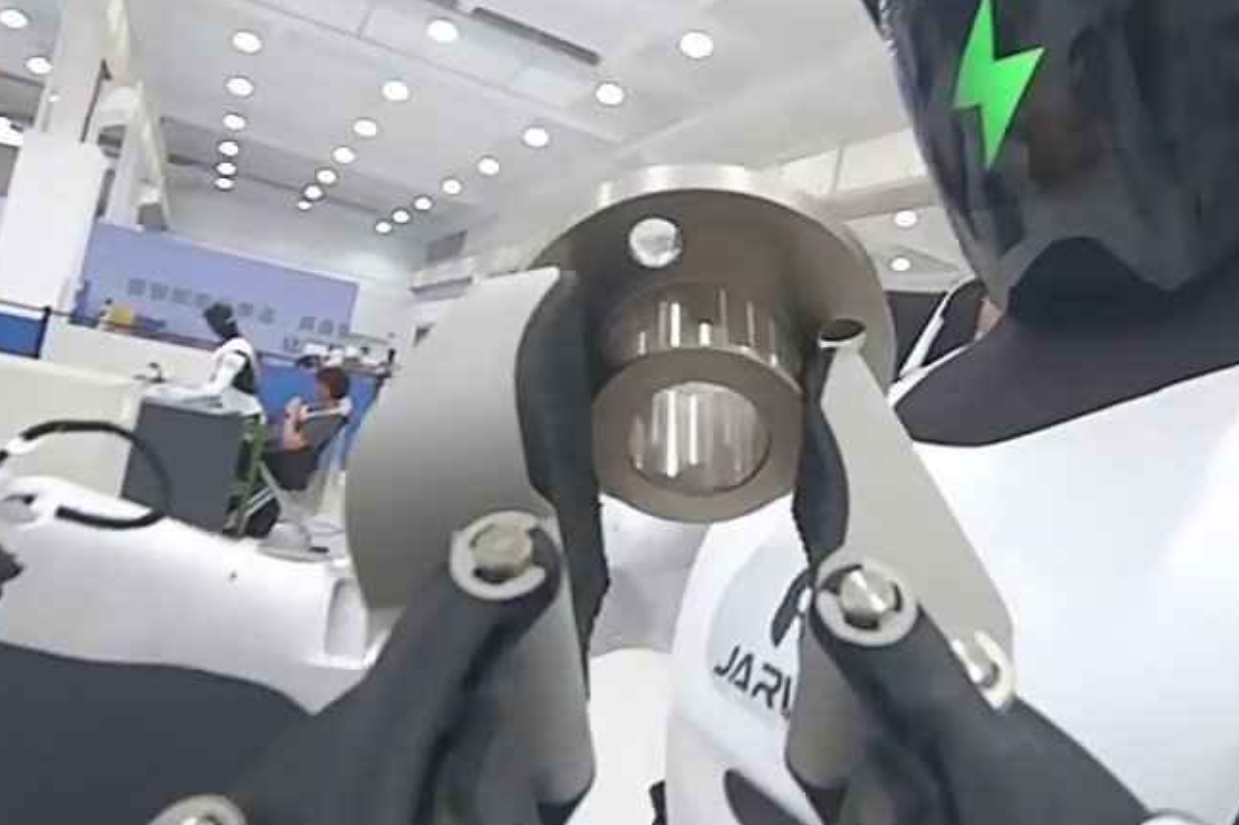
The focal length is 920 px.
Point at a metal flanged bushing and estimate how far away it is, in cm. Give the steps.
Pixel: (708, 281)
Edges: (675, 167), (774, 499)
Apparent span = sqrt((774 - 675)^2 + (499 - 167)^2) = 346 px
Actual span: about 5.1 cm
Depth = focal length * actual span / apparent span = 920 * 5.1 / 346 = 13.6 cm
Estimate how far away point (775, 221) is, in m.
0.129
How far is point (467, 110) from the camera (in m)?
8.420
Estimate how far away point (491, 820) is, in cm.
8.5
